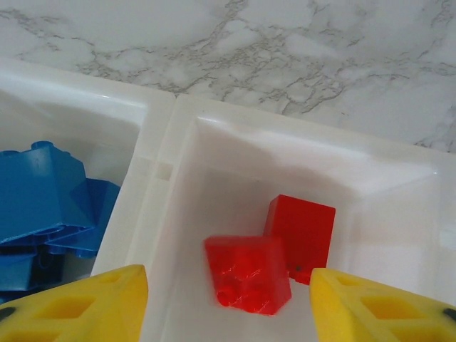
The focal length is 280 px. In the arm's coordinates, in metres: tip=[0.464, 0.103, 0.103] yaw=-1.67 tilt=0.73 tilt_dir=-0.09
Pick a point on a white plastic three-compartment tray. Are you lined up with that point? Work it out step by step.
White plastic three-compartment tray: at (167, 165)
Going straight down, the gripper lands at: (230, 274)
Offset right in the image ≈ -0.025 m
Offset up in the image ≈ 0.043 m
Image right, in the arm's axes = (cos(yaw), sin(yaw)) = (cos(-1.67), sin(-1.67)) = (-0.099, -0.995)
Image up, in the arm's axes = (-sin(yaw), cos(yaw)) = (0.995, -0.099)
Move = offset right * image right + offset up * image up = -0.025 * (-0.099, -0.995) + 0.043 * (0.995, -0.099) = (0.045, 0.021) m
New position = tip + move = (0.464, 0.103) + (0.045, 0.021) = (0.509, 0.124) m
Distance to move = sqrt(0.045^2 + 0.021^2) = 0.050 m
Lined up (within 0.02 m)? 0.050 >= 0.02, so no
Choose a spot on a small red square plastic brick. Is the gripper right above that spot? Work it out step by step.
Small red square plastic brick: at (301, 222)
Going straight down, the gripper lands at: (230, 274)
Offset right in the image ≈ 0.038 m
Offset up in the image ≈ 0.026 m
Image right, in the arm's axes = (cos(yaw), sin(yaw)) = (cos(-1.67), sin(-1.67)) = (-0.099, -0.995)
Image up, in the arm's axes = (-sin(yaw), cos(yaw)) = (0.995, -0.099)
Move = offset right * image right + offset up * image up = 0.038 * (-0.099, -0.995) + 0.026 * (0.995, -0.099) = (0.022, -0.040) m
New position = tip + move = (0.464, 0.103) + (0.022, -0.040) = (0.486, 0.063) m
Distance to move = sqrt(0.022^2 + (-0.040)^2) = 0.046 m
Lined up (within 0.02 m)? 0.046 >= 0.02, so no
